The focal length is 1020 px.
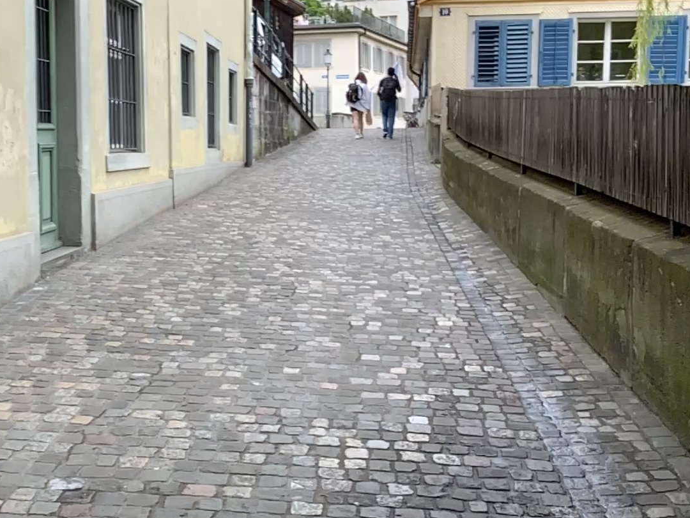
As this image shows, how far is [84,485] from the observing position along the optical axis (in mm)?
3460

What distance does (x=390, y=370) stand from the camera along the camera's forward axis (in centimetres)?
497

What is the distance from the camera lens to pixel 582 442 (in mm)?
4060

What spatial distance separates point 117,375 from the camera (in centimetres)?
474

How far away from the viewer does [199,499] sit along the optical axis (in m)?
3.40

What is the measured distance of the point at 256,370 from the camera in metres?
4.90

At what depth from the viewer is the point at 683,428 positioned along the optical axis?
13.1ft

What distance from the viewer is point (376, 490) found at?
11.6 feet

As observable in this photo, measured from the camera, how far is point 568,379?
491 cm
